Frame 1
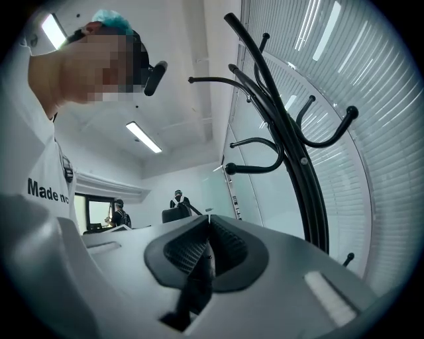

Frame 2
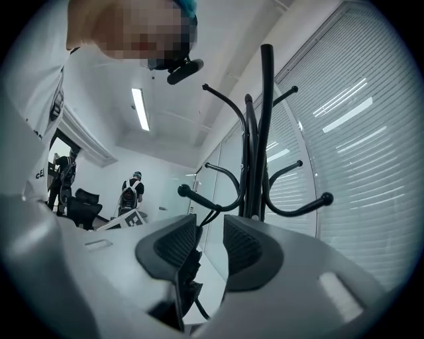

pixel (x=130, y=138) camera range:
3.42 metres
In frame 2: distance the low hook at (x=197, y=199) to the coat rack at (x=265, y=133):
0.17 metres
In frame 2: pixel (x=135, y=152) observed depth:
3.30 metres
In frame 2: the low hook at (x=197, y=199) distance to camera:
0.18 metres
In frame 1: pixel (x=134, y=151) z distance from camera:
3.45 metres
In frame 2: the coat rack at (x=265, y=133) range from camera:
0.15 metres
